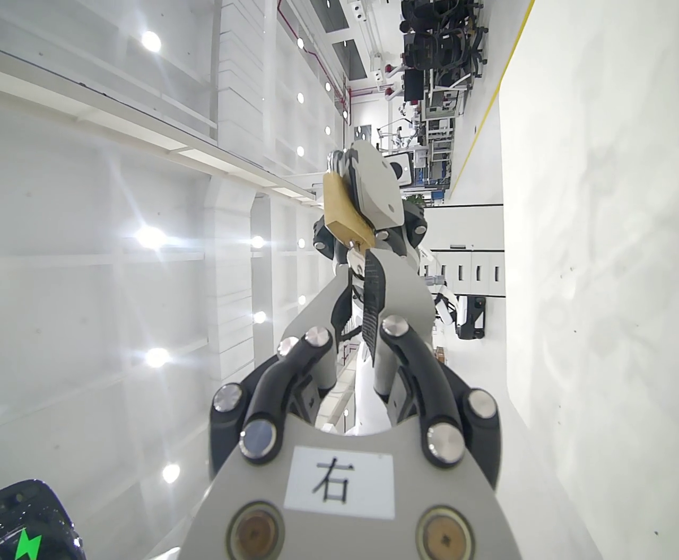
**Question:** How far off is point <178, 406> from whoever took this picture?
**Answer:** About 325.5 centimeters

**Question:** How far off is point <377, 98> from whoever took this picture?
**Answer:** About 644.2 centimeters

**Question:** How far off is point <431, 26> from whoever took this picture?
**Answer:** About 353.9 centimeters

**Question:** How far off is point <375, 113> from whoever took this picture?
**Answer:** About 654.9 centimeters

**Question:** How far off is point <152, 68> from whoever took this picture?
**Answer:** About 297.6 centimeters

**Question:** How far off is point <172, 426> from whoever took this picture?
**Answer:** About 317.0 centimeters

